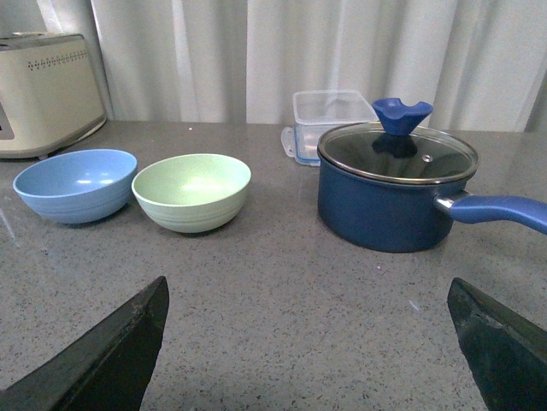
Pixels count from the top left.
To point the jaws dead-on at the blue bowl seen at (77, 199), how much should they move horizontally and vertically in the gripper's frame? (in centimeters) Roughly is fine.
22 cm to the left, 10 cm down
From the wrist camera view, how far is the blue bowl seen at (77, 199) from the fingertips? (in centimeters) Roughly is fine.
34 cm
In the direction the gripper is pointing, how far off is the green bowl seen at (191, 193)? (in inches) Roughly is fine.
13 in
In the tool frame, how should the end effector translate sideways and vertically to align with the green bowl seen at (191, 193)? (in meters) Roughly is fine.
0.12 m to the left, 0.13 m down
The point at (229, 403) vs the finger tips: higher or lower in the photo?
lower
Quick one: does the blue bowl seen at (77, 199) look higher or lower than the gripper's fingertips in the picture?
higher
